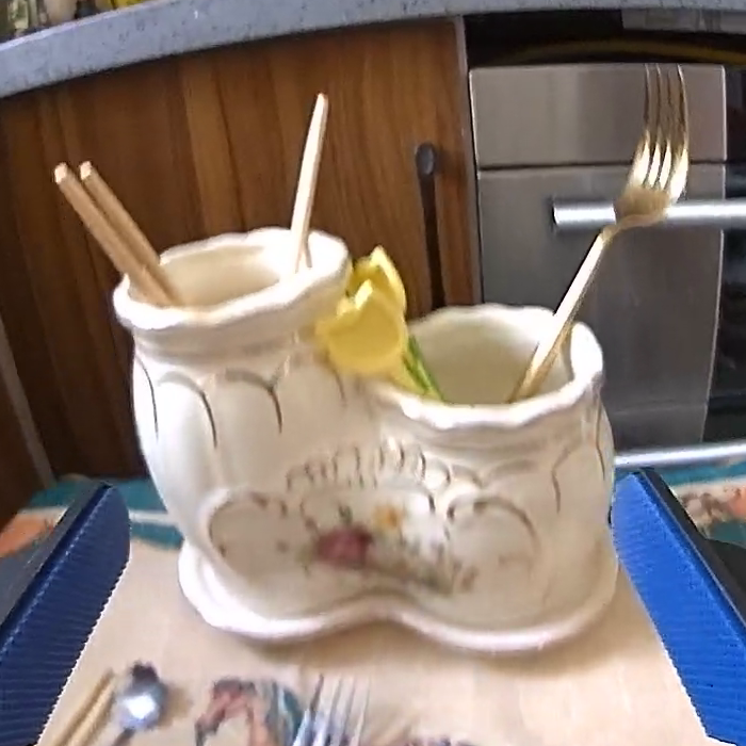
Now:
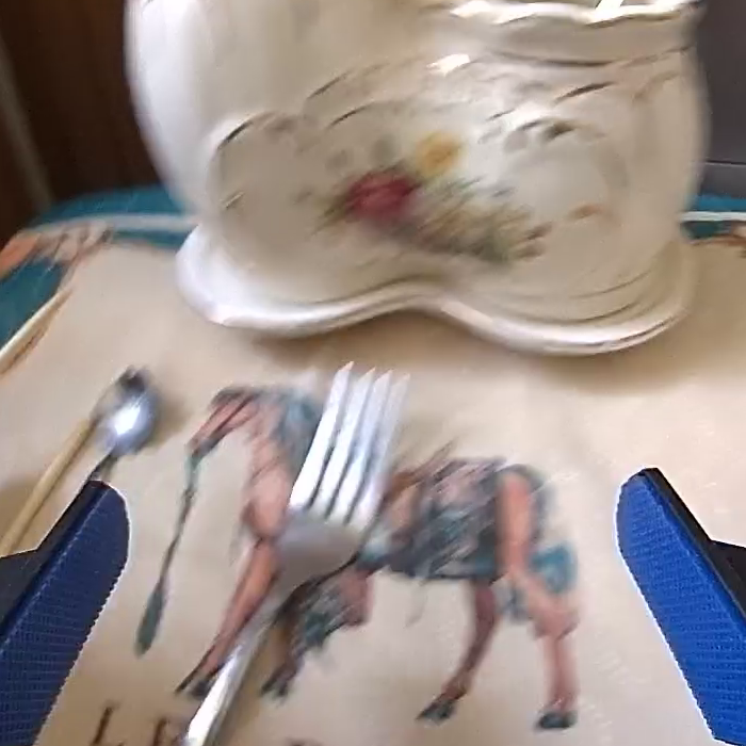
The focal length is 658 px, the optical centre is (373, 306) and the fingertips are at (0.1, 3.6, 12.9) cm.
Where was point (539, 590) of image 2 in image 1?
out of view
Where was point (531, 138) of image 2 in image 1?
[462, 510]
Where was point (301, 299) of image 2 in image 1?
[283, 612]
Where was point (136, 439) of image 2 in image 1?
[148, 720]
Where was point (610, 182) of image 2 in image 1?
[526, 538]
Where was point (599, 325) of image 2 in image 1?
[531, 628]
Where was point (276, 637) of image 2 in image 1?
out of view
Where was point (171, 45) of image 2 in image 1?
[171, 426]
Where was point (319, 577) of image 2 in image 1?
out of view
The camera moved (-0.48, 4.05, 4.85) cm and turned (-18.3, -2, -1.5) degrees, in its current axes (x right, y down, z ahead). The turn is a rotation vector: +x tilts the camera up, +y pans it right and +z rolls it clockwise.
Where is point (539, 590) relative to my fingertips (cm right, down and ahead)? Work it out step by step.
Same point in image 1: out of view, so can't triangulate
Depth by eye ≈ 14.9 cm
Right of the camera ≈ 4.1 cm
Down from the camera ≈ 7.1 cm
Offset = (right, down, depth) - fingertips = (4.1, 7.1, 14.9) - (0.1, 3.6, 12.9) = (4.0, 3.5, 2.0) cm
If I closed now, would that point be between the fingertips? no
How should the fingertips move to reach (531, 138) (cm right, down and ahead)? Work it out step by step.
Same point in image 1: (462, 510)
Lens distortion: too large to triangulate
Depth by eye ≈ 15.2 cm
Right of the camera ≈ 3.8 cm
Down from the camera ≈ -4.1 cm
Offset = (right, down, depth) - fingertips = (3.8, -4.1, 15.2) - (0.1, 3.6, 12.9) = (3.7, -7.7, 2.3) cm
If I closed now, would that point be between the fingertips? no
